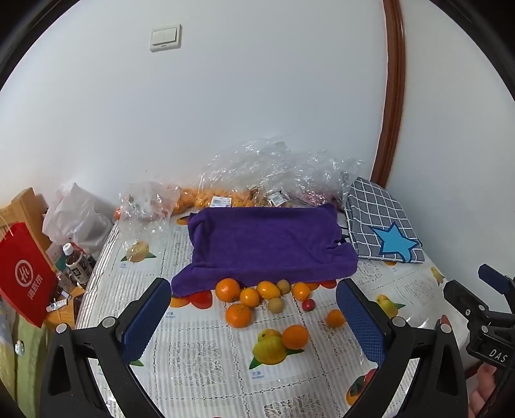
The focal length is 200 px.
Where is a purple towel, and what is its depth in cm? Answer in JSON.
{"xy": [251, 246], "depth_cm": 44.2}
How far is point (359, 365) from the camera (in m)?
0.221
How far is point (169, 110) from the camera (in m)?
0.470
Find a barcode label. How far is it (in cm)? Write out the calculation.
Location: (217, 202)
Edge pixels: (211, 201), (231, 201)
Apparent size = 231 - 211 = 20 px
Physical size ≈ 5.7 cm
Depth = focal length * physical size / apparent size = 200 * 5.7 / 20 = 57.0 cm
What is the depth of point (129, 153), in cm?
51.0
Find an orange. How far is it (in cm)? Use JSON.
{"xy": [295, 335], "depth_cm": 25.1}
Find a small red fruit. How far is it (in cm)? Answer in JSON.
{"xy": [308, 305], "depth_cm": 30.8}
